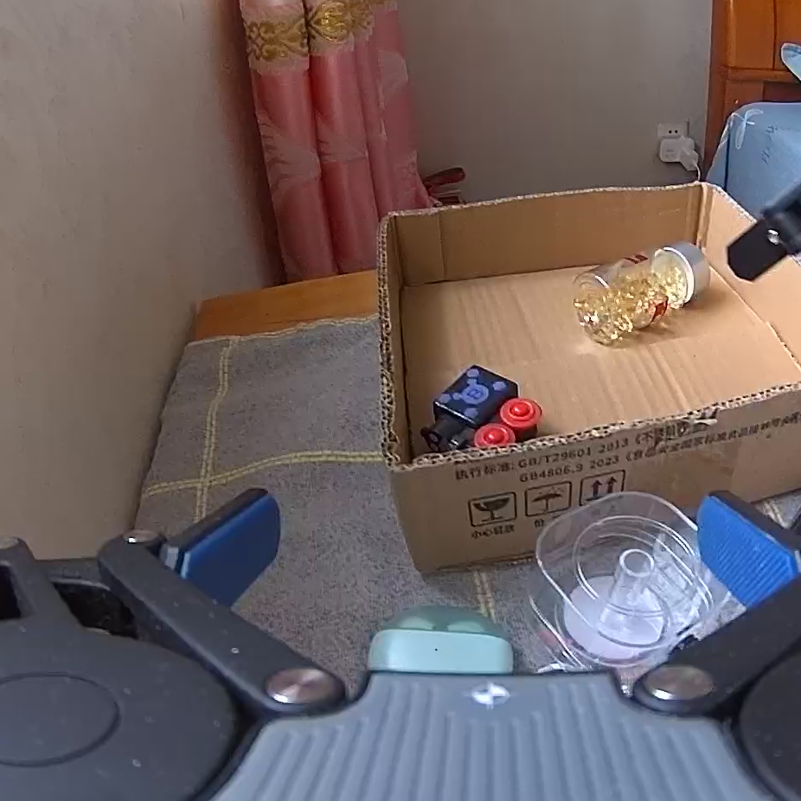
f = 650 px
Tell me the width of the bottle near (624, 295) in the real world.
Close to 4.6 centimeters.
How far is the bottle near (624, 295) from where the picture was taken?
The depth is 40.4 centimeters.
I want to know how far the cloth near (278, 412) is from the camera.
38.7 centimeters, roughly.
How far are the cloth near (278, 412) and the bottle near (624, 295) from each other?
I get 23.0 centimeters.
